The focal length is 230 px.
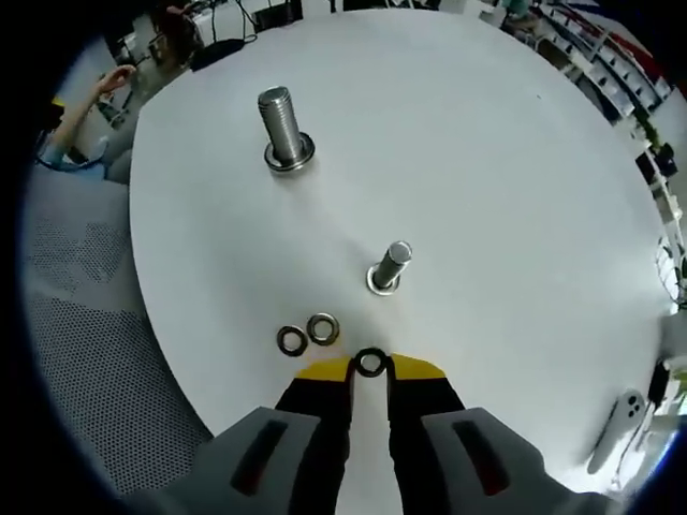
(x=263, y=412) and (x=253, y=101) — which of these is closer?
(x=263, y=412)

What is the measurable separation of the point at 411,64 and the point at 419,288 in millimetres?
289

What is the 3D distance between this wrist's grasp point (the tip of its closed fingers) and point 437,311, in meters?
0.043

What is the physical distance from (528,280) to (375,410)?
14.8 cm

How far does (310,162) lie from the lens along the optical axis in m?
0.161

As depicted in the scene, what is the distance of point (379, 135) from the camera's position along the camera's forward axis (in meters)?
0.171

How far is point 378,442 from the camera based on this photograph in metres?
0.110

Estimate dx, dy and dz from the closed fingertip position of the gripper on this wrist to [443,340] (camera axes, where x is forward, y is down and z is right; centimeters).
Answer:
(0.3, -0.3, 4.1)

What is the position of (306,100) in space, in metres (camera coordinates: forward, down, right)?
(0.184, -0.158, -0.055)

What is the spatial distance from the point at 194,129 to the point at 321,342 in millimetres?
261

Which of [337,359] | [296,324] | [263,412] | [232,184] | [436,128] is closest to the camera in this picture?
[263,412]

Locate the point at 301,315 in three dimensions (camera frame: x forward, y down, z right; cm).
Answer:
(13.1, 3.5, -3.6)

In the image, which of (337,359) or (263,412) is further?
(337,359)

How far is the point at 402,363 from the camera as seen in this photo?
0.096m

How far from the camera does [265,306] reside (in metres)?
0.131

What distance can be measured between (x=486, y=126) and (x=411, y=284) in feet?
0.645

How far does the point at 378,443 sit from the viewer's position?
0.362 ft

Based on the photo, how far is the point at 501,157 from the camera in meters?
0.176

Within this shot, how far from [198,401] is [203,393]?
11mm

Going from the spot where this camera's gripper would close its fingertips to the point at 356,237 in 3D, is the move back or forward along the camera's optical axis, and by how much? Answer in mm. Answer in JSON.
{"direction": "forward", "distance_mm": 18}

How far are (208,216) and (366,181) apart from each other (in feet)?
0.410

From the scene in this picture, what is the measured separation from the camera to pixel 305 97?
185 mm

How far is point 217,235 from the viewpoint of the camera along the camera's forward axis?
14.2 centimetres

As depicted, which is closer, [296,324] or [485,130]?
[296,324]

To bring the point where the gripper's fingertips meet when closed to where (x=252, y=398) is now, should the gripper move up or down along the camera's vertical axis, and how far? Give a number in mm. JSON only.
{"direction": "down", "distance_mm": 36}

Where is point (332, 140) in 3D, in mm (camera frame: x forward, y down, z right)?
(168, -97, -24)

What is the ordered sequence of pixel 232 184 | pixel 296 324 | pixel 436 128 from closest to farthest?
pixel 296 324 → pixel 232 184 → pixel 436 128
